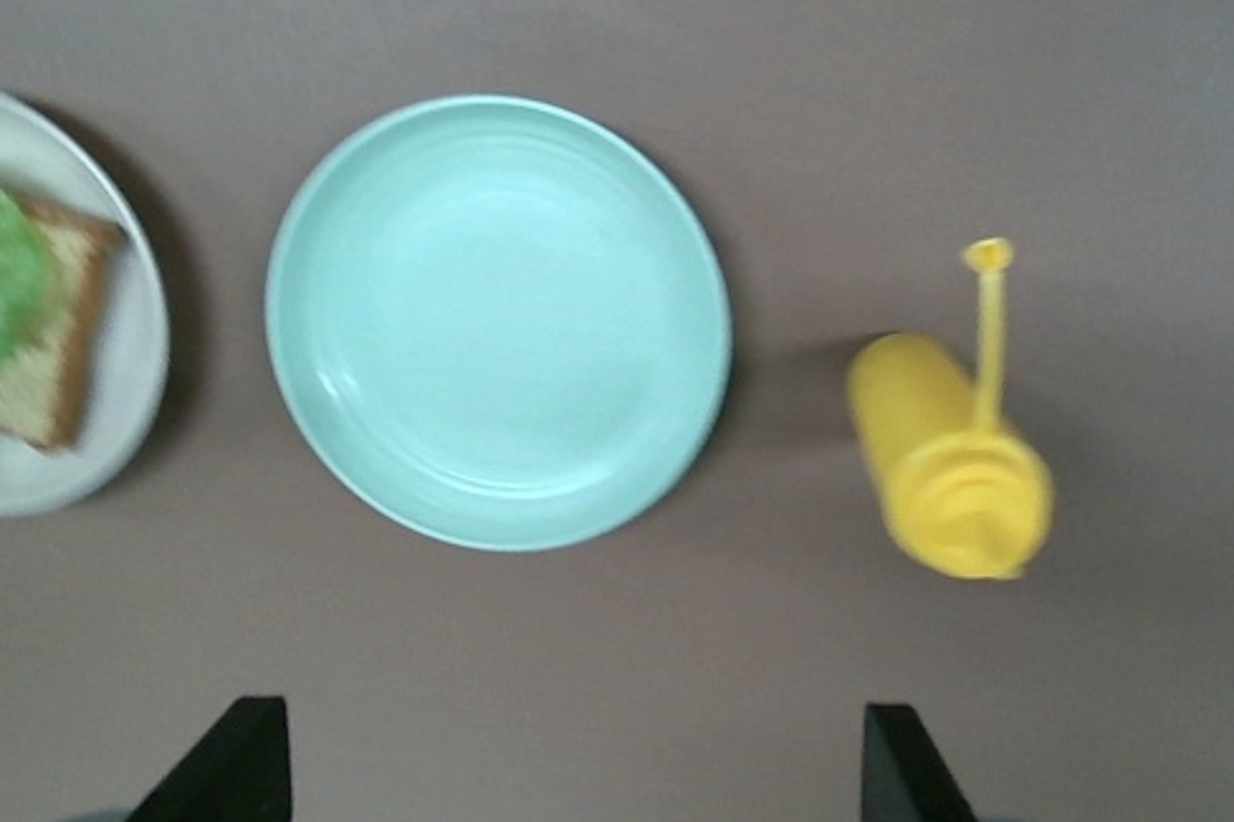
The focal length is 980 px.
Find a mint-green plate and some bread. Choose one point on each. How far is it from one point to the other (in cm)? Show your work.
Mint-green plate: pixel (501, 302), depth ≈ 43.5 cm
Bread: pixel (34, 395), depth ≈ 44.7 cm
Difference in the image plane ≈ 22.2 cm
Depth difference = 44.7 - 43.5 = 1.2 cm
Total distance = √(difference in the image plane² + depth difference²) = √(22.2² + 1.2²) = 22.2 cm
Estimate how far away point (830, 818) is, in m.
0.49
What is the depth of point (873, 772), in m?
0.14
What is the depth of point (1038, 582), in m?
0.45
